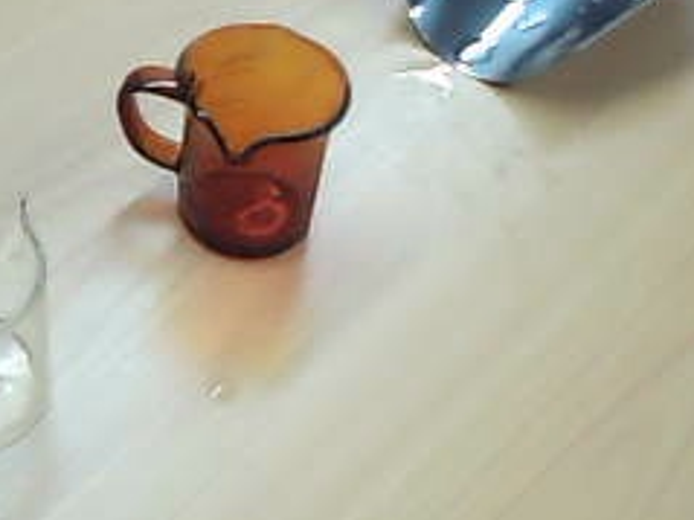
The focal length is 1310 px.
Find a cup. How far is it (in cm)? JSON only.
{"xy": [259, 88], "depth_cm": 45.3}
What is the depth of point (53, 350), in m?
0.437
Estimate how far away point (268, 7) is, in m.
0.559
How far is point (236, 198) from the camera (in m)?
0.449
